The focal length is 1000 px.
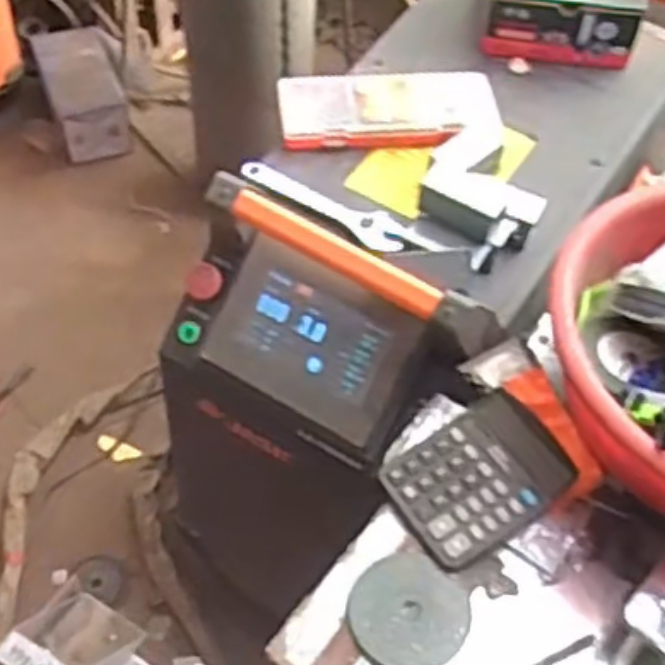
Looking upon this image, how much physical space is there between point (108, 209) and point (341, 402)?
1.14m

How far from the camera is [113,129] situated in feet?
7.02

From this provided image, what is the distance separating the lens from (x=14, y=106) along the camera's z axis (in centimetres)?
217.7

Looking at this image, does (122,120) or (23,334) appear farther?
(122,120)

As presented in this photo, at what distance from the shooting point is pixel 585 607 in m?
0.86

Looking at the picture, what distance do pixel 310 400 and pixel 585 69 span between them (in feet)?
1.89

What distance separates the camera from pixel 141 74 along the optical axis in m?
2.19

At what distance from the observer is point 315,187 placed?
3.669ft

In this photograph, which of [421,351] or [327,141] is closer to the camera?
[421,351]

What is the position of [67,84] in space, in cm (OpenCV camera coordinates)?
(-54.8, -51.1, 211.3)

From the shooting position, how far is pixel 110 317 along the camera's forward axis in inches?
74.49

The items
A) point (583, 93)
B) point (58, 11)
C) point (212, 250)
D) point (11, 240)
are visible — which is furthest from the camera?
point (58, 11)

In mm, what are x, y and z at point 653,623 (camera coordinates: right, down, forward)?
(256, 232, 786)

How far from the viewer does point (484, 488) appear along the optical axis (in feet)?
2.90

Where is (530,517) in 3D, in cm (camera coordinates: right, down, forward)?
(17.4, 16.2, 86.9)

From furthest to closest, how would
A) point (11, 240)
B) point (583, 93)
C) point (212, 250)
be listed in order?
point (11, 240), point (583, 93), point (212, 250)

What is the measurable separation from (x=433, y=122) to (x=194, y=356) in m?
0.38

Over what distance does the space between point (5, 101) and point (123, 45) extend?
0.941 ft

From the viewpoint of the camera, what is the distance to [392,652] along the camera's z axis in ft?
2.66

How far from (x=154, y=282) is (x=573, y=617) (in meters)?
1.25

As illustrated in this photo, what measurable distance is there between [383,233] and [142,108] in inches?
50.86

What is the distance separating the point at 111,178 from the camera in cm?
207.9
